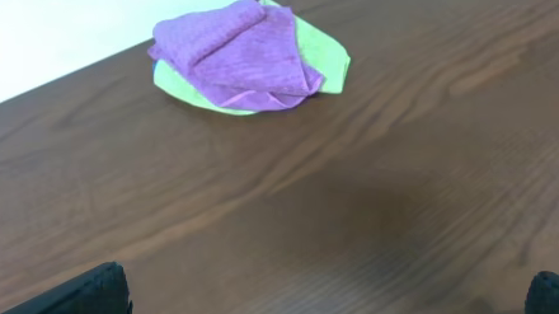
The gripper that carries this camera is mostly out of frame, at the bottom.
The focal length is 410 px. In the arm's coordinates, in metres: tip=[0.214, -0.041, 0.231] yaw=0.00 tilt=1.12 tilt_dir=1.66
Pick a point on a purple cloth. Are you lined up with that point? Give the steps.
Purple cloth: at (228, 46)
Spot straight below the gripper: below the image
Offset right in the image ≈ -0.140 m
Offset up in the image ≈ 0.341 m
Image right, in the arm's axes = (cos(yaw), sin(yaw)) = (cos(0.00), sin(0.00)) = (1.000, 0.000)
Image up, in the arm's axes = (-sin(yaw), cos(yaw)) = (0.000, 1.000)
Move = offset right · image right + offset up · image up = -0.140 · (1.000, 0.000) + 0.341 · (0.000, 1.000) = (-0.140, 0.341) m
New position = tip + move = (0.214, -0.041) + (-0.140, 0.341) = (0.074, 0.300) m
Length of the move = √((-0.140)² + 0.341²) = 0.369 m
Lined up (within 0.02 m)? 0.369 ≥ 0.02, so no
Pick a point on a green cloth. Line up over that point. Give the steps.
Green cloth: at (323, 52)
Spot straight below the gripper: below the image
Offset right in the image ≈ -0.042 m
Offset up in the image ≈ 0.363 m
Image right, in the arm's axes = (cos(yaw), sin(yaw)) = (cos(0.00), sin(0.00)) = (1.000, 0.000)
Image up, in the arm's axes = (-sin(yaw), cos(yaw)) = (0.000, 1.000)
Move = offset right · image right + offset up · image up = -0.042 · (1.000, 0.000) + 0.363 · (0.000, 1.000) = (-0.042, 0.363) m
New position = tip + move = (0.214, -0.041) + (-0.042, 0.363) = (0.172, 0.322) m
Length of the move = √((-0.042)² + 0.363²) = 0.365 m
Lined up before the move (within 0.02 m)? 0.365 ≥ 0.02, so no
